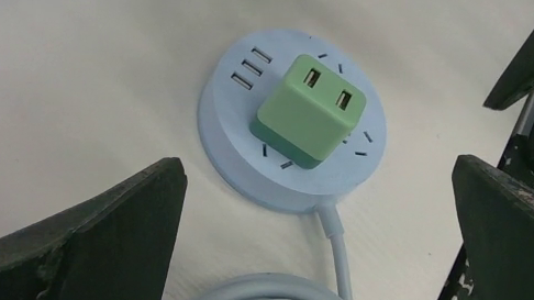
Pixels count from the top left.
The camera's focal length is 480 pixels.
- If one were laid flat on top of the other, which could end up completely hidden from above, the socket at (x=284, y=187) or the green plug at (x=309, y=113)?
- the green plug
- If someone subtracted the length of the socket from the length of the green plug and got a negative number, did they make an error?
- no
